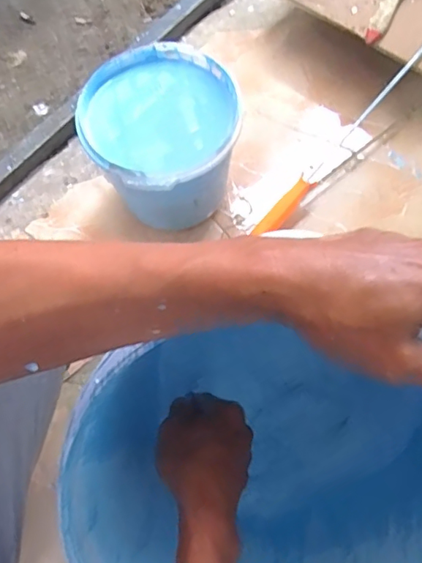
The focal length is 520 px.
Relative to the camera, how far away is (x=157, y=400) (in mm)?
504

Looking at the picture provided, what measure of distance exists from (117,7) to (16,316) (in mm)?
928

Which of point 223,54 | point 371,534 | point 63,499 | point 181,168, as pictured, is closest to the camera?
point 63,499

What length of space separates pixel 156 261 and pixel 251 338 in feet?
1.405

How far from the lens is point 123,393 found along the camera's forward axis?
471mm

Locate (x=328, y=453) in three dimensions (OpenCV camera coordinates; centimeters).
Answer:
(13.0, 19.0, 58.5)

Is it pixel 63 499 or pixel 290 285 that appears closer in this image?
pixel 290 285

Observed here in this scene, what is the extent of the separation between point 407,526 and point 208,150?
17.60 inches

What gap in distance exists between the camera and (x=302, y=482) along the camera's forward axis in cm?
57.1

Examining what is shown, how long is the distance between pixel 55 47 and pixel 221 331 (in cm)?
66.2

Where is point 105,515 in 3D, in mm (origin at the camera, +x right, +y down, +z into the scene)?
(-79, 175, 403)

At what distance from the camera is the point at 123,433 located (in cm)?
46.1

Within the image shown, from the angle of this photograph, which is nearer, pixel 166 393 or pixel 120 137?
pixel 166 393

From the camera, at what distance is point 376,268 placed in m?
0.261

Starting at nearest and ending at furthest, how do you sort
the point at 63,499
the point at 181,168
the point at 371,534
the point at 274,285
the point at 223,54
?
the point at 274,285 < the point at 63,499 < the point at 371,534 < the point at 181,168 < the point at 223,54

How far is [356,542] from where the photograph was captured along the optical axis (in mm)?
490

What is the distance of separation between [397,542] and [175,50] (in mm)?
633

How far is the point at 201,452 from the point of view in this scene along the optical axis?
1.301ft

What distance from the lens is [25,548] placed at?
0.667 m

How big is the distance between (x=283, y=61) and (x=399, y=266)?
76.9cm

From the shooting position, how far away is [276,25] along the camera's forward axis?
0.946 meters

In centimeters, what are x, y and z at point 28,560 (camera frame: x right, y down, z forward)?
(-22.5, 34.2, 66.4)

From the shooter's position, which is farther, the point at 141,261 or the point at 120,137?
the point at 120,137
